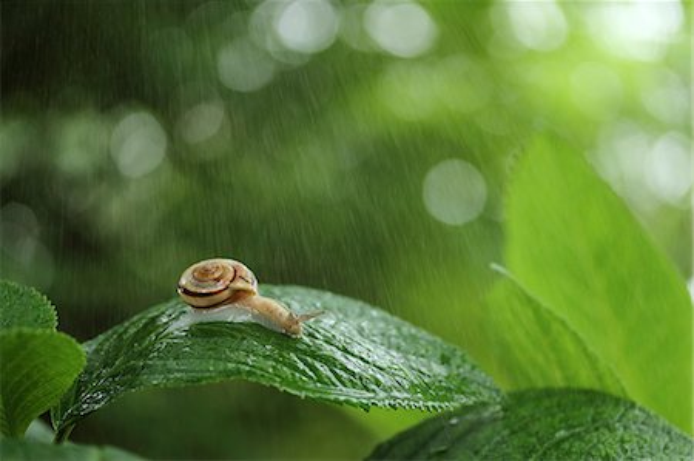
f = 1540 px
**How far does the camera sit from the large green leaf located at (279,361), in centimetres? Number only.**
38.1

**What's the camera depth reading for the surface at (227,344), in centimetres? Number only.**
39.0

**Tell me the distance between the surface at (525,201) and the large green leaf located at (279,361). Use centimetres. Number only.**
16.1

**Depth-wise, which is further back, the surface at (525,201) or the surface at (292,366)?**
surface at (525,201)

